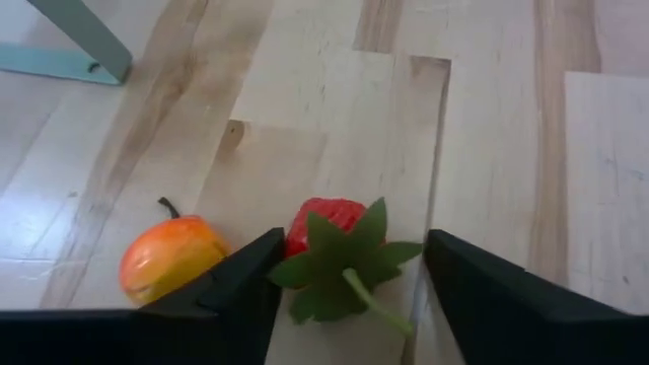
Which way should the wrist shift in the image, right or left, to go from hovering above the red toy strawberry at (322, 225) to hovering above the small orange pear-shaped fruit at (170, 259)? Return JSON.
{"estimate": "left"}
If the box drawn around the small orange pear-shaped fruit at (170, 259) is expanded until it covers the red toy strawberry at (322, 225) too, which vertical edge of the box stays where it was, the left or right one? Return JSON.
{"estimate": "left"}
